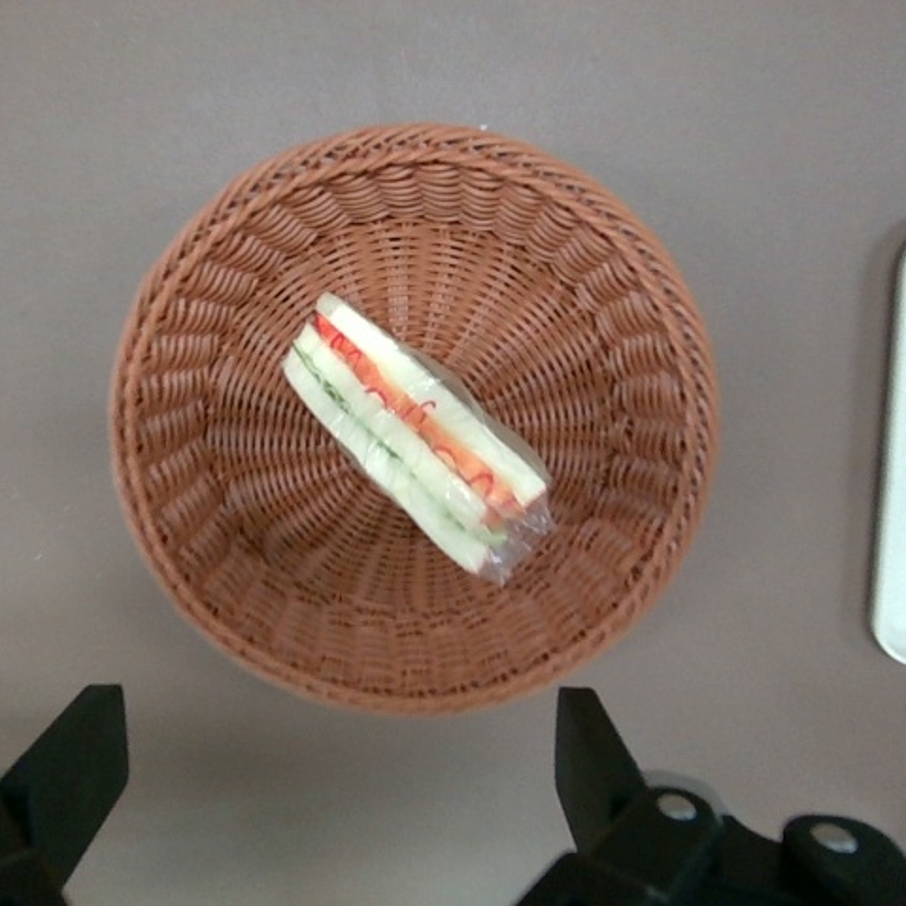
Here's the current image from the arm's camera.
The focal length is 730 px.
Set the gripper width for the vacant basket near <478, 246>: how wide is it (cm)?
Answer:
That'd be about 28.8 cm.
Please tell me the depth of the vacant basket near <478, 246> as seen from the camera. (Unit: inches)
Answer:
The camera is 14.6 in from the vacant basket near <478, 246>.
